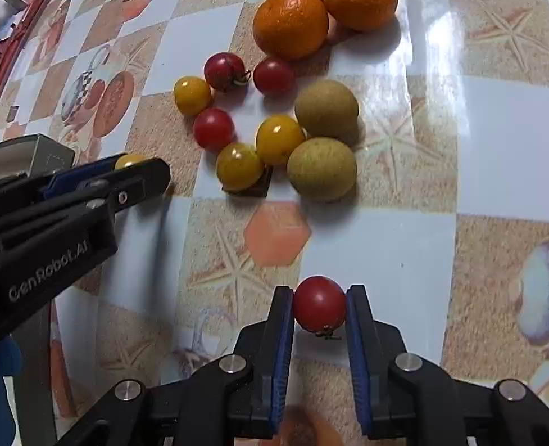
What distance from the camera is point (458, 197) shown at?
12.5cm

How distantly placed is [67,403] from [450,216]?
273 mm

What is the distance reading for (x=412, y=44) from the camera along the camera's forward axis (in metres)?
0.144

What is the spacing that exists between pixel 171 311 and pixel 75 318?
3.59 inches

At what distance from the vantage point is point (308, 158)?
0.130 metres

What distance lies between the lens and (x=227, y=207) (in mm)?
166

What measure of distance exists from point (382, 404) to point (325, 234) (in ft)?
0.283

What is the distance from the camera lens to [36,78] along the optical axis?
30.1 cm

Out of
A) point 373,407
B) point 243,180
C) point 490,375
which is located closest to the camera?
point 373,407

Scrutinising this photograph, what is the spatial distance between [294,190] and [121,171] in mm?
80

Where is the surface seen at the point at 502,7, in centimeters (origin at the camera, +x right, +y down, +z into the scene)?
(11.7, -11.5, 12.7)

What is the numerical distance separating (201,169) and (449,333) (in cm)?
14.0

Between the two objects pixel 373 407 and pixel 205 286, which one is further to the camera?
pixel 205 286

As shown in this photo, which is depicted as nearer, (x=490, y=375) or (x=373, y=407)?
(x=373, y=407)

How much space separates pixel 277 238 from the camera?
153mm

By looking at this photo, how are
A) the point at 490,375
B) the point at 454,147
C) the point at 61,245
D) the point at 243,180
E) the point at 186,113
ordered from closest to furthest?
1. the point at 61,245
2. the point at 490,375
3. the point at 454,147
4. the point at 243,180
5. the point at 186,113

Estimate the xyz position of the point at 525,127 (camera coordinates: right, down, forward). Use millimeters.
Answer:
(107, -41, 117)

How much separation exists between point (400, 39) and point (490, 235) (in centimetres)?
10.4

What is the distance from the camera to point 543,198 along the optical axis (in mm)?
110

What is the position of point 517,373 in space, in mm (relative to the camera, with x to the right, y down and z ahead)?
(94, 61, 102)

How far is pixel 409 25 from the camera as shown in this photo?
14.6 cm

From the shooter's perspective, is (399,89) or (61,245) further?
(399,89)

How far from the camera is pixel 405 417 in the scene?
6.3 cm
